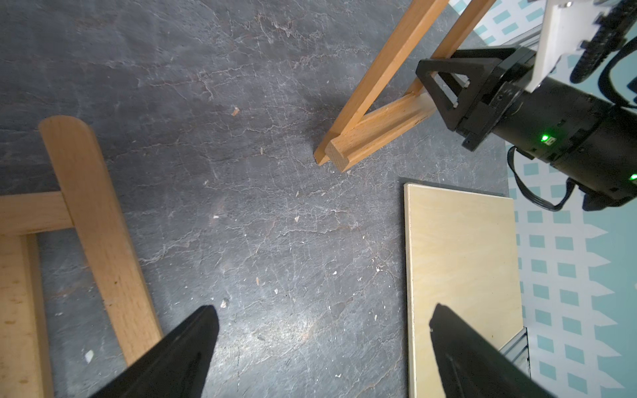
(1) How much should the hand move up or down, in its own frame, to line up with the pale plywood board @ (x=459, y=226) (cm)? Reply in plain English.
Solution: The up/down move of the end effector in its own frame that lines it up with the pale plywood board @ (x=459, y=226) is 14.1 cm down.
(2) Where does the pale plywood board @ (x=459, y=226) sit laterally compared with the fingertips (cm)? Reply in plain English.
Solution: Compared with the fingertips, the pale plywood board @ (x=459, y=226) sits off to the side by 24.5 cm right.
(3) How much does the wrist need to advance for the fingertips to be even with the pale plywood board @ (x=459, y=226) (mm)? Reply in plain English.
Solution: Depth-wise, along the approach, the pale plywood board @ (x=459, y=226) lies in front of the fingers by 267 mm.
